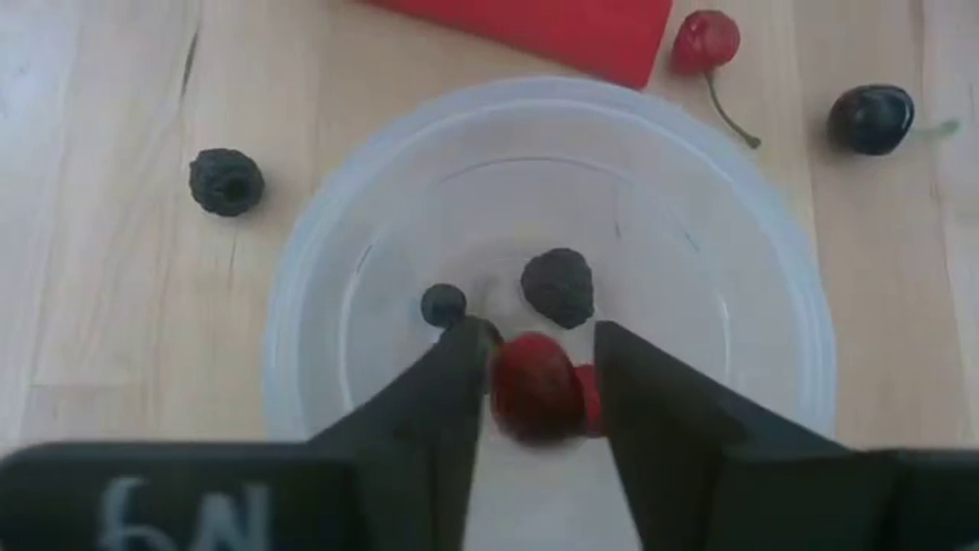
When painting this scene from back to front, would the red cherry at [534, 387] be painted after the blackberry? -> Yes.
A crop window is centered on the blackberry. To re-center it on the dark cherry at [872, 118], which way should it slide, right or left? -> Right.
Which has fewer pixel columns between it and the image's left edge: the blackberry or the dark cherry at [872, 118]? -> The blackberry.
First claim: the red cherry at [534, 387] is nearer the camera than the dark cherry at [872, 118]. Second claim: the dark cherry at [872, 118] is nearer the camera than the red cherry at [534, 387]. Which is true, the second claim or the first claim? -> The first claim.
